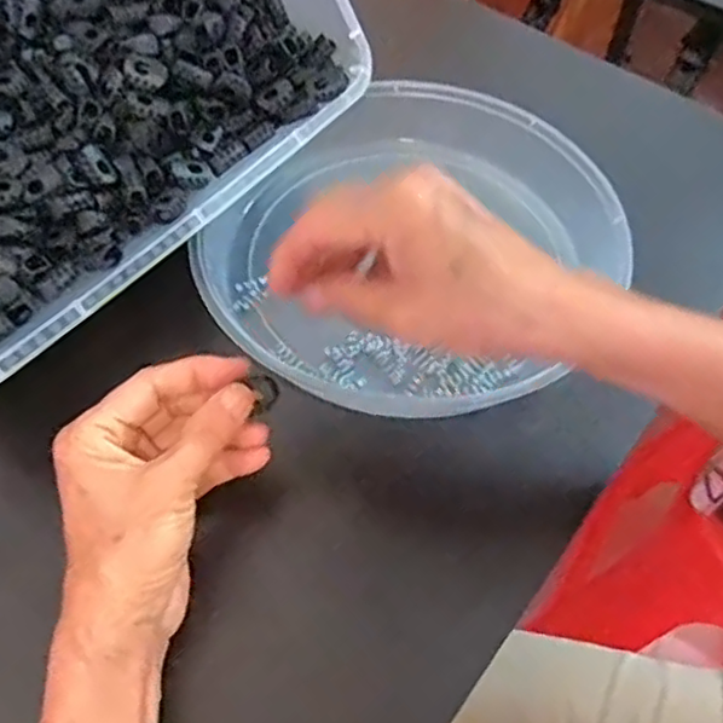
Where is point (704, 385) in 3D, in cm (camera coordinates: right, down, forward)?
(13.8, 0.9, 30.4)

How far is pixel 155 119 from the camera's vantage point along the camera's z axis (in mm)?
392

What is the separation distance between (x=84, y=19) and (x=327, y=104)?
0.13 m

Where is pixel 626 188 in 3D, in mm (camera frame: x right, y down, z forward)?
(200, -131, 571)

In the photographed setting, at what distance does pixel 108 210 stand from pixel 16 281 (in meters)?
0.06

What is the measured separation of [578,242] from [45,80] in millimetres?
311

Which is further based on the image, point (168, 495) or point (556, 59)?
point (556, 59)

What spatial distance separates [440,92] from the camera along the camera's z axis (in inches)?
19.06

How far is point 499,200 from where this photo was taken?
486 millimetres

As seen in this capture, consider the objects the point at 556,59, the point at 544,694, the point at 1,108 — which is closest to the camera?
the point at 1,108

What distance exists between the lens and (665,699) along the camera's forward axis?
0.45m

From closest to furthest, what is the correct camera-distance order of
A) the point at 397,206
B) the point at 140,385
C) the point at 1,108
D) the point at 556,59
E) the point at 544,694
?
the point at 397,206, the point at 140,385, the point at 1,108, the point at 544,694, the point at 556,59

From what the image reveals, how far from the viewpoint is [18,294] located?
1.122ft

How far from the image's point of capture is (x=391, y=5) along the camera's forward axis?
2.009 ft

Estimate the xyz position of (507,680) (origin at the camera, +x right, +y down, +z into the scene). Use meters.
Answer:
(0.085, 0.186, 0.444)

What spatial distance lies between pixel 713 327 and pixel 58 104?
0.33 metres

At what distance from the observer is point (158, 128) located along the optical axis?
391mm

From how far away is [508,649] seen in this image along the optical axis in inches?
17.88

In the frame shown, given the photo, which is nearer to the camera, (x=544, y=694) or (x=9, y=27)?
(x=9, y=27)

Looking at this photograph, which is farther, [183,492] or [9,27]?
[9,27]

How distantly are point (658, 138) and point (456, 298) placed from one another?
0.34 metres

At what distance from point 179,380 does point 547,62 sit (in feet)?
1.36

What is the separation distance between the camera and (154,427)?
1.133ft
